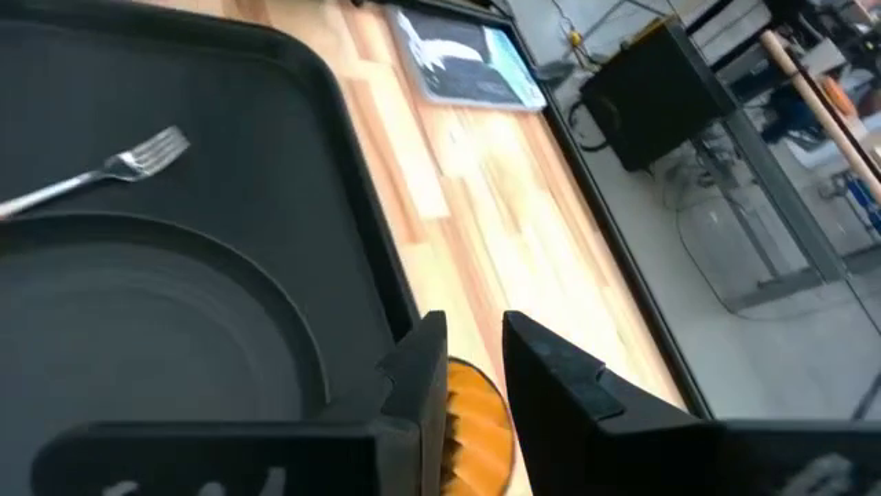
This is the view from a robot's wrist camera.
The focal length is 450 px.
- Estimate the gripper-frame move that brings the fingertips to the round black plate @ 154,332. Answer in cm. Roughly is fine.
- The fingertips will meet the round black plate @ 154,332 after a gripper-frame move of 19 cm to the left, 9 cm down and 15 cm forward.
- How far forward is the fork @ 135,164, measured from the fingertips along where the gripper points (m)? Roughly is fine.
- Along the tool axis, the fork @ 135,164 sits beyond the tool tip by 0.23 m.
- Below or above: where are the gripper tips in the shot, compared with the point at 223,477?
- The gripper tips appear above the point at 223,477 in the shot.
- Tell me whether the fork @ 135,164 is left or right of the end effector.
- From the hand's current position, the fork @ 135,164 is to the left.
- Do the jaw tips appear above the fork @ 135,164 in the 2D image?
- No.
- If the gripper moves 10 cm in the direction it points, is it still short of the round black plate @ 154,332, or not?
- Yes.
